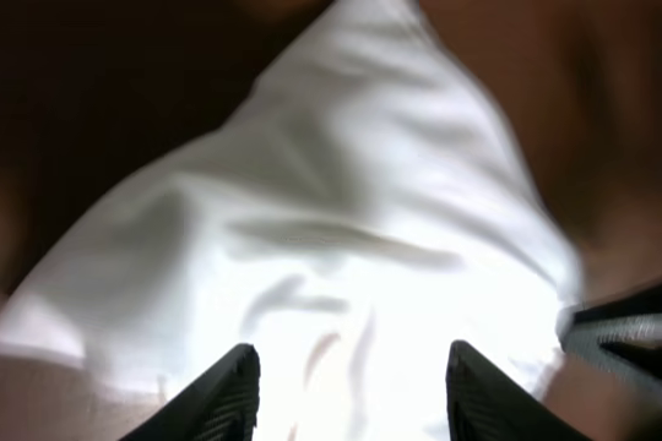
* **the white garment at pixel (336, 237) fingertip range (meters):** 0.09
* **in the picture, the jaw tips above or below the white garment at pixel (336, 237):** below
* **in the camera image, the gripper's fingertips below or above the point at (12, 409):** above
